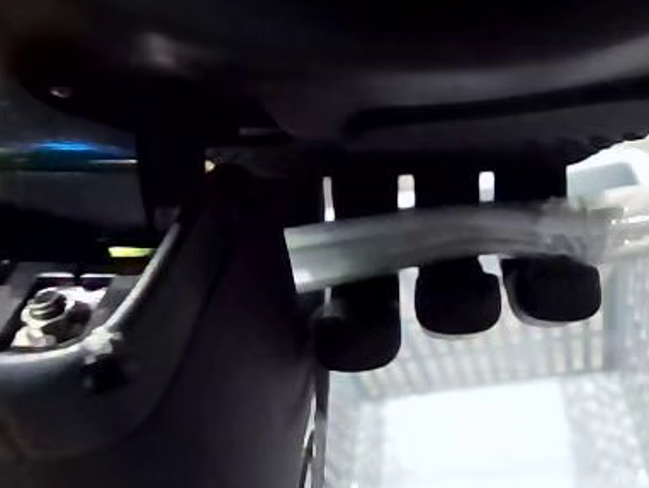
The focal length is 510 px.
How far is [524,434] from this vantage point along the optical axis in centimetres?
38.0

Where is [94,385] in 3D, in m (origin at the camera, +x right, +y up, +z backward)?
(-0.023, -0.014, -0.054)

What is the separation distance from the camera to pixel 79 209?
0.223 feet

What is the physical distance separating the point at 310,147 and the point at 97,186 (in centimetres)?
2.9

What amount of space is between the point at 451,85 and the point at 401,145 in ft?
0.047

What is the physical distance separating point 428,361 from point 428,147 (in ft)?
1.212

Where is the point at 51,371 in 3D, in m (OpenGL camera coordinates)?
(-0.027, -0.012, -0.052)

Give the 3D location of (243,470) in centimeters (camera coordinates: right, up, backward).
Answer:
(-1.2, -3.4, -7.9)

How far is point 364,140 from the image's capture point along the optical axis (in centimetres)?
6.5

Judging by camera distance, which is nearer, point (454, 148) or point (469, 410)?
point (454, 148)

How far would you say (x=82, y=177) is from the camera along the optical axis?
2.63 inches

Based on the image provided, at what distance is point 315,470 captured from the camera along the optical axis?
4.61 inches

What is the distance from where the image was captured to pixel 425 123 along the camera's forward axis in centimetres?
6.1

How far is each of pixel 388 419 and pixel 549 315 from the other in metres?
0.340

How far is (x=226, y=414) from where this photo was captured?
0.073m

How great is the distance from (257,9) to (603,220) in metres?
0.071

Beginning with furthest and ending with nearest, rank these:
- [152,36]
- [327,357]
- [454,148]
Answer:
[327,357], [454,148], [152,36]

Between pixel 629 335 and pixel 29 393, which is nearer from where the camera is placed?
pixel 29 393

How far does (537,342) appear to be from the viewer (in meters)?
0.386

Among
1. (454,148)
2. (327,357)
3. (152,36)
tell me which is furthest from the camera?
(327,357)

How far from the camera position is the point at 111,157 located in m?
0.066

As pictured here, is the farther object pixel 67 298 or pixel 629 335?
pixel 629 335

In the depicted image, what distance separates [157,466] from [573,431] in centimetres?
38.1
